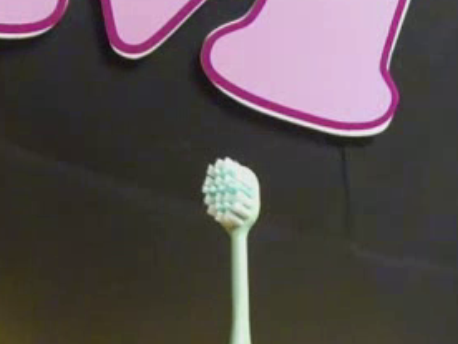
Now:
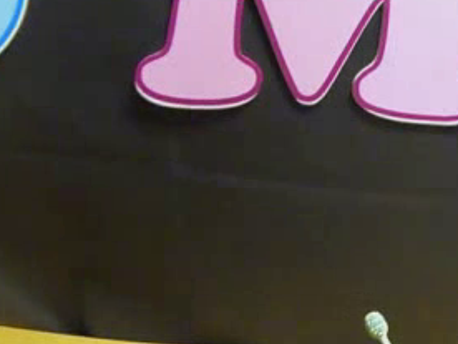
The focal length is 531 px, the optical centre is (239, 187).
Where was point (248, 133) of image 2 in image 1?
[35, 84]
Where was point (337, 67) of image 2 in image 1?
[186, 12]
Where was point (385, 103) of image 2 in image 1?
[246, 82]
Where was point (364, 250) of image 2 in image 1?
[181, 277]
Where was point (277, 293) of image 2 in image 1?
[44, 309]
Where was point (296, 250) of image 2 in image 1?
[72, 259]
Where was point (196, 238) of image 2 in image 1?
out of view
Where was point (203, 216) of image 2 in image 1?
out of view
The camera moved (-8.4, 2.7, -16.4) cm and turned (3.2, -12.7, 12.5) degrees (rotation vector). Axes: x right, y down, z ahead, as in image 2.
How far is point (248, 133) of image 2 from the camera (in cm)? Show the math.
In image 1: (35, 84)
Lens distortion: too large to triangulate
Depth by eye ≈ 52.4 cm
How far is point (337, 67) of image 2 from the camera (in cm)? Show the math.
In image 1: (186, 12)
Lens distortion: too large to triangulate
Depth by eye ≈ 50.3 cm
